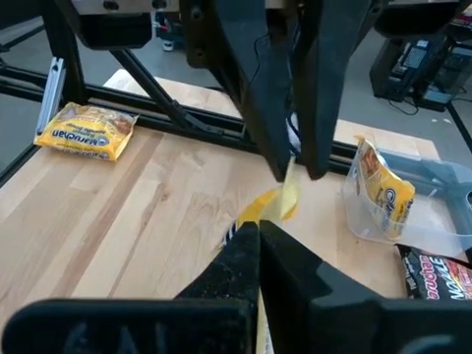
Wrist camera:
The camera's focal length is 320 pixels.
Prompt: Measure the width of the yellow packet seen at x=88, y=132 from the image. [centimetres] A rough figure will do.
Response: 14 cm

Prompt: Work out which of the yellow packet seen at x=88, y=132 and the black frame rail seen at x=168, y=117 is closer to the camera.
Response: the yellow packet

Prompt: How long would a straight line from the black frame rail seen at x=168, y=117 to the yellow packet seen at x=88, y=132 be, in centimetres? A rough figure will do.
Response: 16 cm

